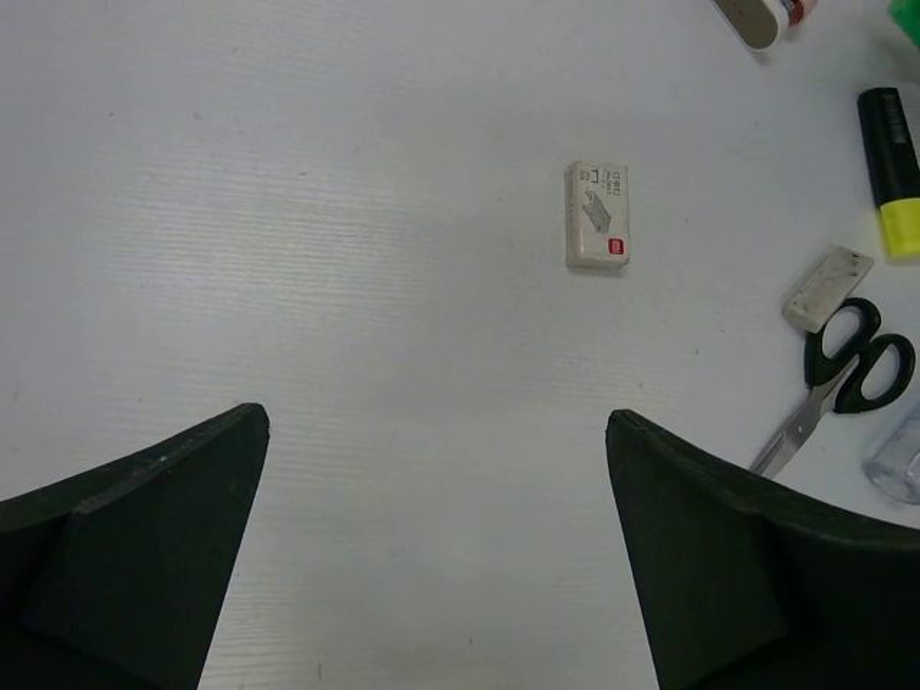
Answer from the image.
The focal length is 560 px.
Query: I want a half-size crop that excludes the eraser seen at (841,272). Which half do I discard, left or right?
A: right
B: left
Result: A: right
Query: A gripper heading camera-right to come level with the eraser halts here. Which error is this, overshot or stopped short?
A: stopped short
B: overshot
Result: A: stopped short
